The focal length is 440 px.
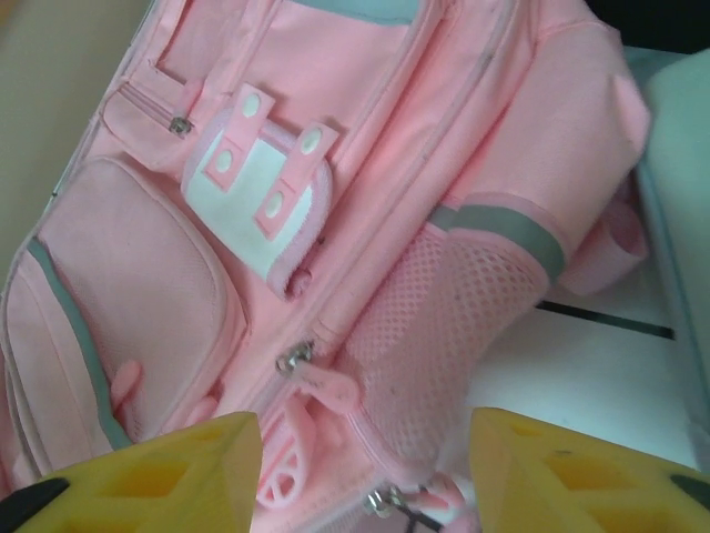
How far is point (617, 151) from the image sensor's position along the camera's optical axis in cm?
14.3

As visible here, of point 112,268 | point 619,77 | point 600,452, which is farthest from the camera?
point 112,268

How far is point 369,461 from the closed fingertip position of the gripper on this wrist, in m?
0.063

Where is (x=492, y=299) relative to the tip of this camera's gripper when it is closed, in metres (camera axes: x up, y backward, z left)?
(0.026, -0.041, -0.040)

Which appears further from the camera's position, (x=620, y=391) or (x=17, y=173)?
(x=17, y=173)

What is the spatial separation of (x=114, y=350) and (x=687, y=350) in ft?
0.825

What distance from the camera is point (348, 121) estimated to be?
197mm

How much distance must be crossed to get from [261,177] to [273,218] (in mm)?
28

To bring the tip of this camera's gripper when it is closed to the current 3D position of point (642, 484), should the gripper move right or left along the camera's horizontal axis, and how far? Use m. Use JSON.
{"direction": "right", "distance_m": 0.038}

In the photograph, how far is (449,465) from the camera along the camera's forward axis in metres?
0.181

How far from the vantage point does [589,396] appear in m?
0.164

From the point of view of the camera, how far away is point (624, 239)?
6.01 inches

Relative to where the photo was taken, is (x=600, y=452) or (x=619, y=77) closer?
(x=600, y=452)

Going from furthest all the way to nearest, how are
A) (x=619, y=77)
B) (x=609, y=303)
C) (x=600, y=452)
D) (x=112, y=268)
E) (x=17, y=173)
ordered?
(x=17, y=173) → (x=112, y=268) → (x=609, y=303) → (x=619, y=77) → (x=600, y=452)

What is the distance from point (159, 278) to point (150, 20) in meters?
0.221

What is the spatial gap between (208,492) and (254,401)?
0.408 feet

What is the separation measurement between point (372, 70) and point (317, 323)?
11.8 centimetres

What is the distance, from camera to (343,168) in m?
0.189

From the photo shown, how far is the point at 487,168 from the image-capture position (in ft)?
0.502

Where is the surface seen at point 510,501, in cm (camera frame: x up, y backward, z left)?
(-3.7, -7.0, -2.5)

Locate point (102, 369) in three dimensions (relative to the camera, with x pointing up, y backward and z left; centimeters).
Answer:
(-5.2, -23.3, 13.5)

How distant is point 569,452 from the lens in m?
0.070

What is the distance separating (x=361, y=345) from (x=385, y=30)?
0.466ft

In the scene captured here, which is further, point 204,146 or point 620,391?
point 204,146

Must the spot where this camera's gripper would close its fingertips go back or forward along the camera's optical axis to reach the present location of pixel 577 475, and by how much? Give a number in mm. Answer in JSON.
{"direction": "back", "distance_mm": 22}

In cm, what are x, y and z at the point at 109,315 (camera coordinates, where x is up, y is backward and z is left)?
(-2.5, -24.3, 13.7)

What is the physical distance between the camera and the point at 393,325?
164 mm
